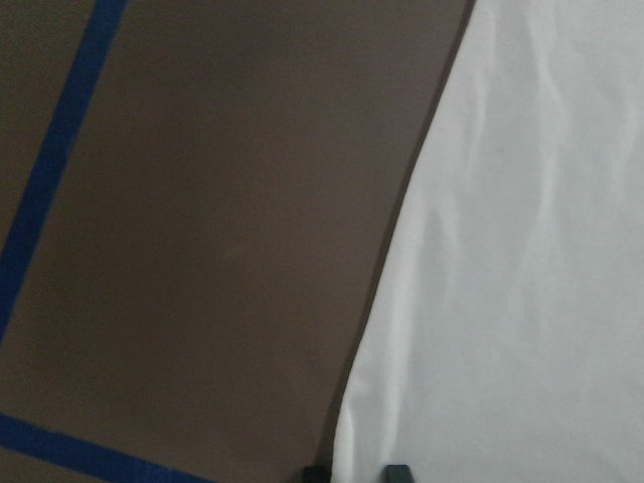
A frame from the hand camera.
1. Let me know the depth of the surface at (456, 141).
16.2cm
2. Let me know the depth of the surface at (150, 411).
15.5cm
3. Let me know the depth of the surface at (117, 323).
15.7cm
4. Let me know the depth of the surface at (197, 339).
15.7cm
